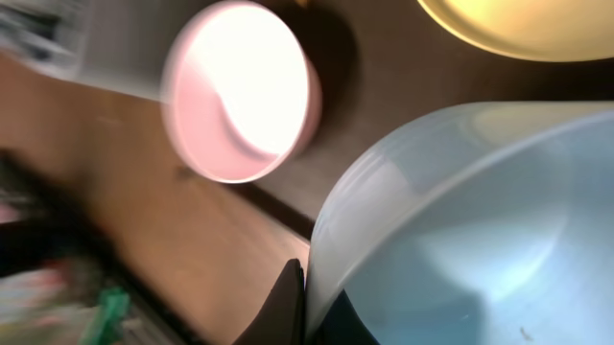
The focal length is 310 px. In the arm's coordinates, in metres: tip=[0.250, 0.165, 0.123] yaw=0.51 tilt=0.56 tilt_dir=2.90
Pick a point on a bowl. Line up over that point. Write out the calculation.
Bowl: at (242, 96)
Spot straight below the gripper: (385, 212)
Offset right in the image ≈ -0.116 m
Offset up in the image ≈ 0.086 m
Image right, in the arm's axes = (cos(yaw), sin(yaw)) = (cos(0.51), sin(0.51)) = (0.873, 0.488)
Image up, in the arm's axes = (-sin(yaw), cos(yaw)) = (-0.488, 0.873)
Move = offset right * image right + offset up * image up = -0.116 * (0.873, 0.488) + 0.086 * (-0.488, 0.873) = (-0.143, 0.018) m
Goal = tip + move = (0.250, 0.165) + (-0.143, 0.018) = (0.107, 0.183) m
Length of the move = sqrt((-0.143)^2 + 0.018^2) = 0.144 m
Lined up before moving (within 0.02 m)? 0.144 >= 0.02, so no
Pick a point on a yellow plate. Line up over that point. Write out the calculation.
Yellow plate: at (540, 30)
Spot straight below the gripper: (385, 212)
Offset right in the image ≈ 0.083 m
Offset up in the image ≈ 0.108 m
Image right, in the arm's axes = (cos(yaw), sin(yaw)) = (cos(0.51), sin(0.51)) = (0.873, 0.488)
Image up, in the arm's axes = (-sin(yaw), cos(yaw)) = (-0.488, 0.873)
Move = offset right * image right + offset up * image up = 0.083 * (0.873, 0.488) + 0.108 * (-0.488, 0.873) = (0.020, 0.135) m
Goal = tip + move = (0.250, 0.165) + (0.020, 0.135) = (0.270, 0.300) m
Length of the move = sqrt(0.020^2 + 0.135^2) = 0.136 m
Lined up before moving (within 0.02 m)? 0.136 >= 0.02, so no
